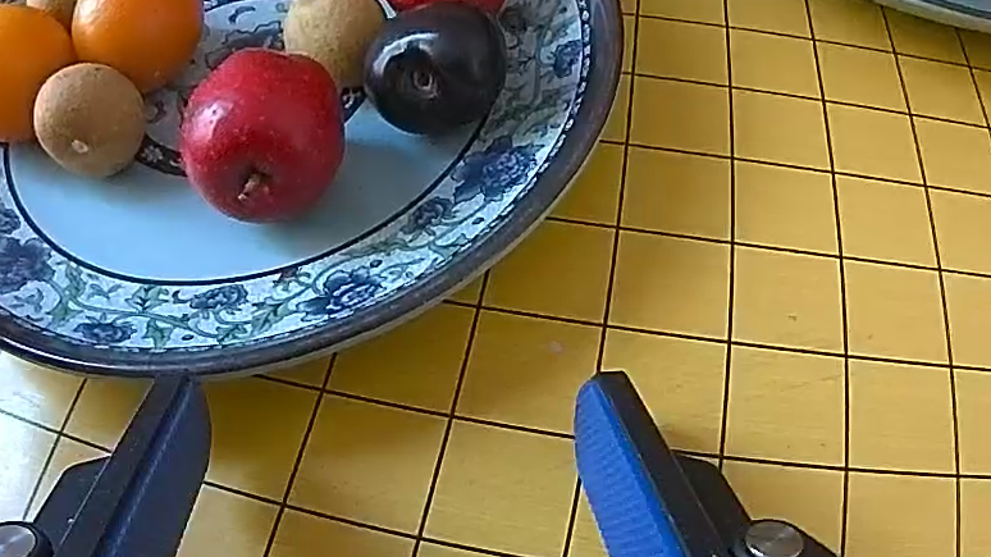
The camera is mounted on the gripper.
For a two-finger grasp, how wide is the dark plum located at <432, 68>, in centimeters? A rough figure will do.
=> 3
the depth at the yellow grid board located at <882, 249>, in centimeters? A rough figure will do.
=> 14
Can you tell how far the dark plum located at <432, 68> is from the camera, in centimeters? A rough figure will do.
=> 15
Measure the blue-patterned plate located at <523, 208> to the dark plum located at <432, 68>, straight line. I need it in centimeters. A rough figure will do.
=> 3
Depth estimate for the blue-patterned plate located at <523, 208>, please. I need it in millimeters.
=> 134
